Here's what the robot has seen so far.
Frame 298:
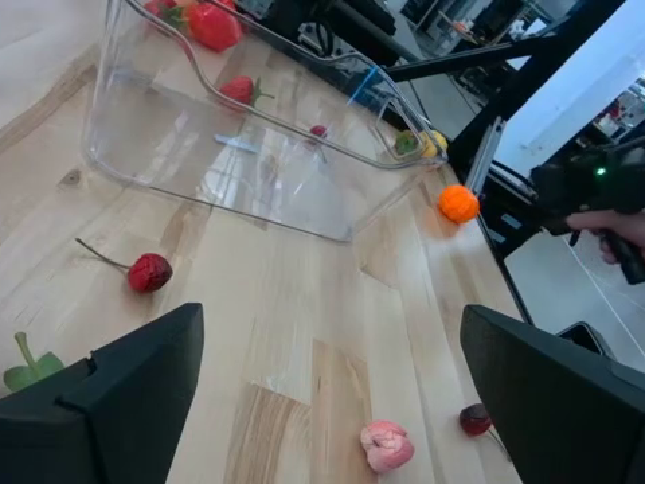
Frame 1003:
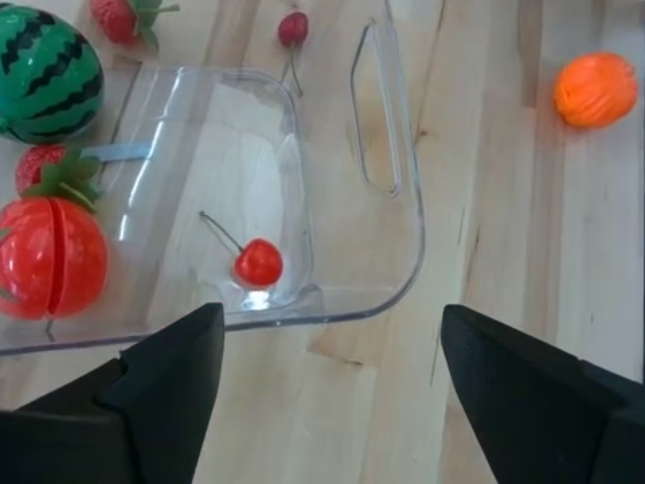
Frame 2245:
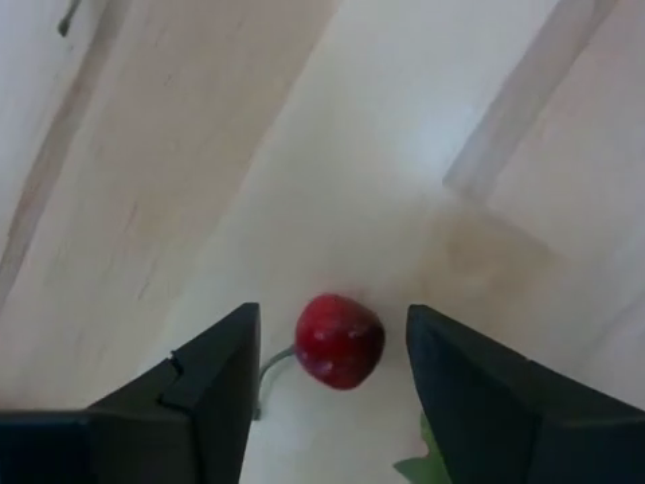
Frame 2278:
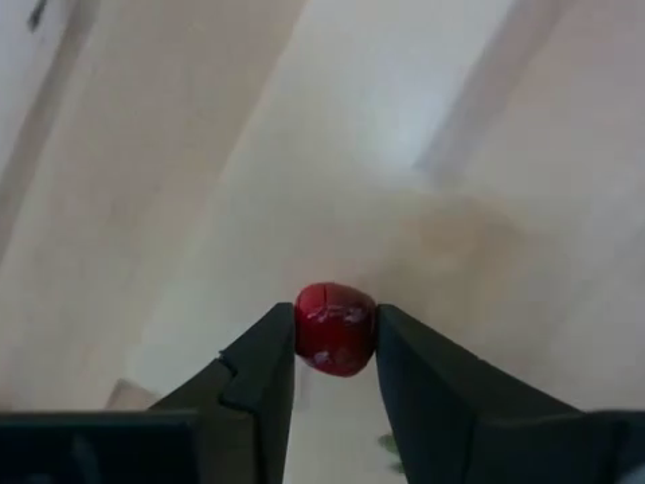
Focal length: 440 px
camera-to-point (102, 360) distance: 0.126 metres
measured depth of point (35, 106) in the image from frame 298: 0.217 metres
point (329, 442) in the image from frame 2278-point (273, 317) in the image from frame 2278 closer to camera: Point (273, 317) in the image from frame 2278
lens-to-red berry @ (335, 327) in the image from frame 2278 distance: 0.101 metres
